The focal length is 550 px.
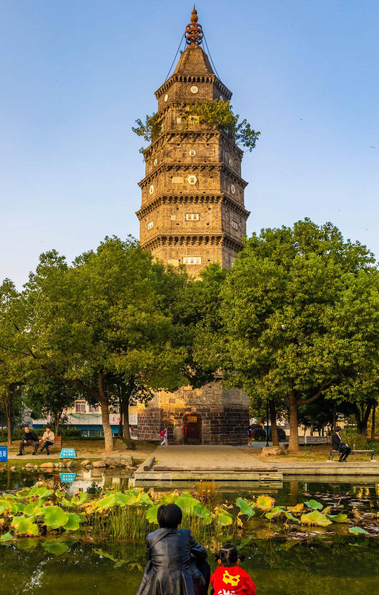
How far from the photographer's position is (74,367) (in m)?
32.0

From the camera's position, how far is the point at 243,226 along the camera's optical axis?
55.4 metres

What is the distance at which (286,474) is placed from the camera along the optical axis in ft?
71.6

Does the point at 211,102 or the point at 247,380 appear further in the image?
the point at 211,102

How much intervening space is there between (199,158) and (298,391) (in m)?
27.8

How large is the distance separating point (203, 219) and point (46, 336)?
25.0 metres

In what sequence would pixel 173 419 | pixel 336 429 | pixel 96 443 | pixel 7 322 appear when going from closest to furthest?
pixel 336 429
pixel 7 322
pixel 96 443
pixel 173 419

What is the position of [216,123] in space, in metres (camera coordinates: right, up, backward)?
(2.60, 16.96, -53.26)

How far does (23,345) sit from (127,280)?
23.7 feet

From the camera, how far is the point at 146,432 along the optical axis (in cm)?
4735

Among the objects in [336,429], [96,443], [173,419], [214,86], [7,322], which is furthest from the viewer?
[214,86]

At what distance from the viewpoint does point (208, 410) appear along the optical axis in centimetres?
4645

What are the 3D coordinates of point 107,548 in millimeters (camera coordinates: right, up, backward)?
(-1541, -4711, -10316)

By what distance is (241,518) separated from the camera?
13052mm

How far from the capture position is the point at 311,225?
34206 millimetres

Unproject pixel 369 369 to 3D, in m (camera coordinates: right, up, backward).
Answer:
(9.73, -3.92, -29.68)

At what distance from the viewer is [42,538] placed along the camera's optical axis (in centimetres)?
1104

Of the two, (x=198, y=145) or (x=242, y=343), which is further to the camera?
(x=198, y=145)

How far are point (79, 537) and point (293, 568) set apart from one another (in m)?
4.44

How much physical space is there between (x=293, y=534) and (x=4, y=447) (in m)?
9.99

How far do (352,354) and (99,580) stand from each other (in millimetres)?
22441

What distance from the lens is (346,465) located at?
22168 mm

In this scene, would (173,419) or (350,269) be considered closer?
(350,269)
